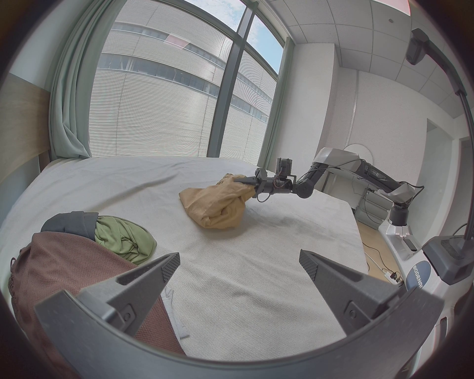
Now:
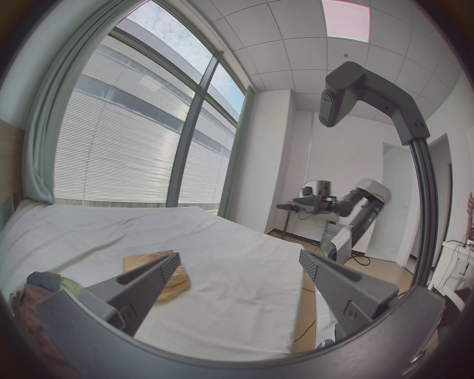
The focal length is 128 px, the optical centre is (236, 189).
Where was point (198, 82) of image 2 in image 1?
[236, 30]
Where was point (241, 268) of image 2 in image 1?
[305, 209]
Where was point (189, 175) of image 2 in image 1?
[231, 125]
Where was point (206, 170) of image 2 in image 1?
[247, 122]
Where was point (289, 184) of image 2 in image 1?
[331, 144]
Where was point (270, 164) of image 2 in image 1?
[314, 120]
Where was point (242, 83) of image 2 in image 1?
[280, 34]
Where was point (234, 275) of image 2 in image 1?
[302, 214]
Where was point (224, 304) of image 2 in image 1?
[304, 238]
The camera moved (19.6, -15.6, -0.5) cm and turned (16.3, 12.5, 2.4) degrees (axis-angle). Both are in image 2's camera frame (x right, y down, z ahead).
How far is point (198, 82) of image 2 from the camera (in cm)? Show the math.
Match in image 1: (236, 30)
Lens distortion: too large to triangulate
Estimated depth ≈ 149.9 cm
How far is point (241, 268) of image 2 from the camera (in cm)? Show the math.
Match in image 1: (305, 209)
Lens distortion: too large to triangulate
Estimated depth ≈ 60.8 cm
